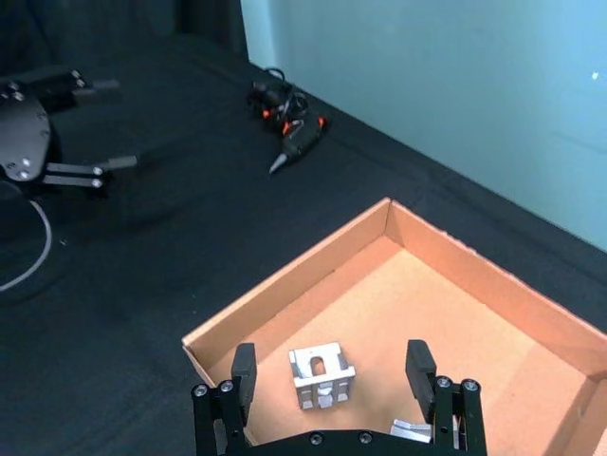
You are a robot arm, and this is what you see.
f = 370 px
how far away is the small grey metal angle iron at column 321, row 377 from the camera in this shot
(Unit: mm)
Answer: ~211 mm.
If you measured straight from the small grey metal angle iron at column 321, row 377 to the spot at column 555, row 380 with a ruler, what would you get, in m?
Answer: ~0.169 m.
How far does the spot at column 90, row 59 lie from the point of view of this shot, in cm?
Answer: ~60.7 cm.
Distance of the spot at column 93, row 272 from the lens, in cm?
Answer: ~31.1 cm.
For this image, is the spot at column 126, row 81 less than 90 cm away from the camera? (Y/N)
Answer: Y.
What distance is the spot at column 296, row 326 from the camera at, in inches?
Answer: ~10.9 in.
